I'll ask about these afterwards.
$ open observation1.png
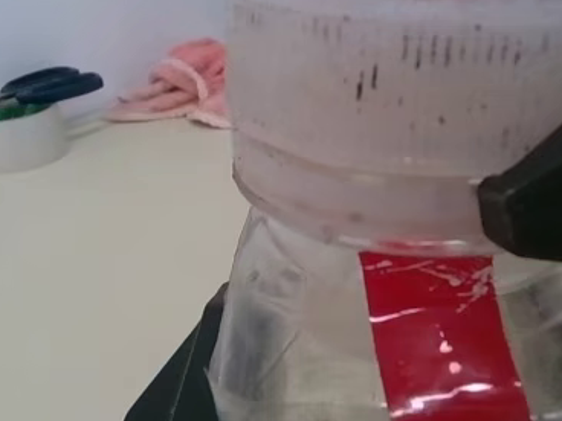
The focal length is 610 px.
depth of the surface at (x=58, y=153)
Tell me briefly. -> Close to 23.0in.
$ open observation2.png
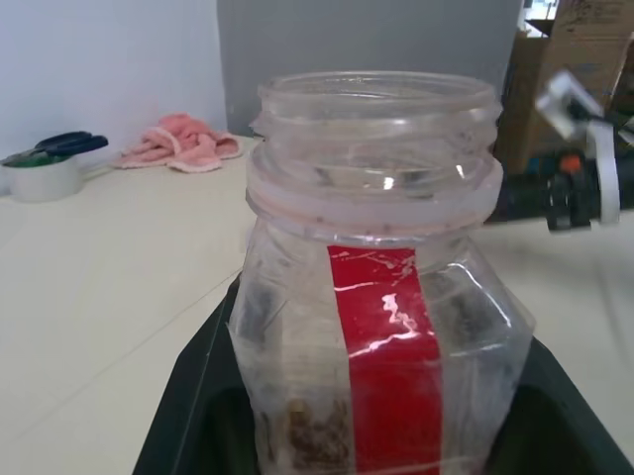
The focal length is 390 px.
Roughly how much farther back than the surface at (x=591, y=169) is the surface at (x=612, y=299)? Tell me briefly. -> 2.0in, approximately.
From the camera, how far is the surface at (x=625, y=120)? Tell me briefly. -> The camera is 10.3in from the surface at (x=625, y=120).
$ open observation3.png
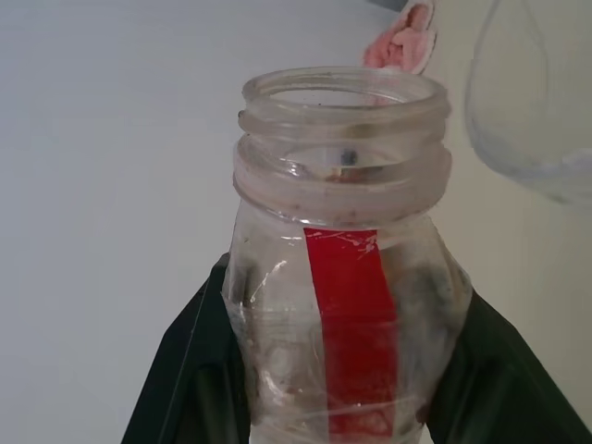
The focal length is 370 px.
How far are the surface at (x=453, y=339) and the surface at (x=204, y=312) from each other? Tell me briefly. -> 1.8in or so.
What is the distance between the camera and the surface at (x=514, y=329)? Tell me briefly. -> Roughly 2.8in.
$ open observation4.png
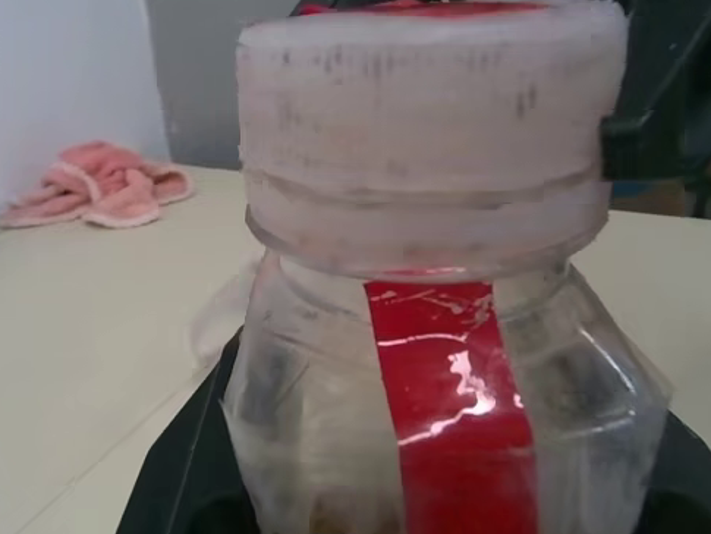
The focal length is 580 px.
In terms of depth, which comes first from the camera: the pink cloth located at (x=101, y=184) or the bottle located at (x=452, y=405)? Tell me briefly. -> It's the bottle.
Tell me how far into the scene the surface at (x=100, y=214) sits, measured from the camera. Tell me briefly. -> 23.8in from the camera.
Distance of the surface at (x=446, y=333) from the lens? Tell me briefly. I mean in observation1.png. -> Its depth is about 2.2in.
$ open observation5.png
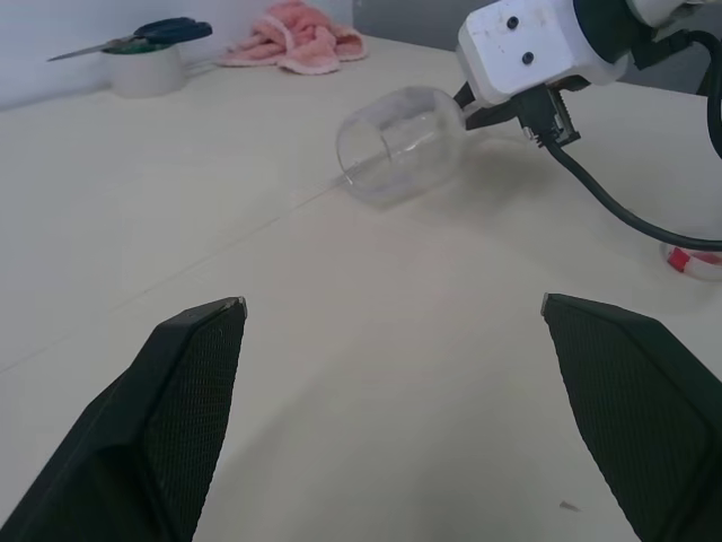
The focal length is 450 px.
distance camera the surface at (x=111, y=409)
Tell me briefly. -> I'd estimate 2.4in.
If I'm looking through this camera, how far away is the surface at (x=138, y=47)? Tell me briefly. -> That's 20.0in.
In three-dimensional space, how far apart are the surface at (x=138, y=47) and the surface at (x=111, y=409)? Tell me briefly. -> Looks like 22.6in.
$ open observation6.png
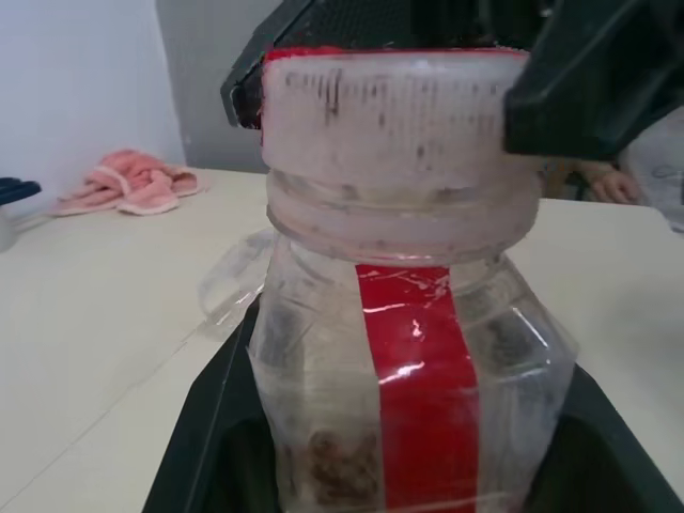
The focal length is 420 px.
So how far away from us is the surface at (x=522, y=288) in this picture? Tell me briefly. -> Its depth is about 2.5in.
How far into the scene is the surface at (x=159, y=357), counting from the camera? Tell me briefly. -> Looks like 12.1in.
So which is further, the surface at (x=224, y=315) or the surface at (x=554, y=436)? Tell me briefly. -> The surface at (x=224, y=315), by depth.
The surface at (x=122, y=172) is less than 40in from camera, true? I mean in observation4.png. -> Yep.
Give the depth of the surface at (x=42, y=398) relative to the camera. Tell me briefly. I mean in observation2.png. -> 9.4in from the camera.
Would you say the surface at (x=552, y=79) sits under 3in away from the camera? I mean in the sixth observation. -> Yep.
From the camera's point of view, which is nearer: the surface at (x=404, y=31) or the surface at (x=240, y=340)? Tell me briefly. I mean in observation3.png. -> the surface at (x=240, y=340)
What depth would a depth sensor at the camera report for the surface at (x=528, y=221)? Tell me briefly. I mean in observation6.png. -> 2.5in.
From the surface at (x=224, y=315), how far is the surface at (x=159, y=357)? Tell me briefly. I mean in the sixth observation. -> Best guess: 2.2in.
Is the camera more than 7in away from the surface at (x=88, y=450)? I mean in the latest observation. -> Yep.
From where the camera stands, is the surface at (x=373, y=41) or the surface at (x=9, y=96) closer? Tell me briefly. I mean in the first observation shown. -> Closer: the surface at (x=373, y=41)
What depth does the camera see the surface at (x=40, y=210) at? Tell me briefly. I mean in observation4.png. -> It's about 24.7in away.
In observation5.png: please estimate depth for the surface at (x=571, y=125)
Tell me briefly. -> Estimated at 9.5in.
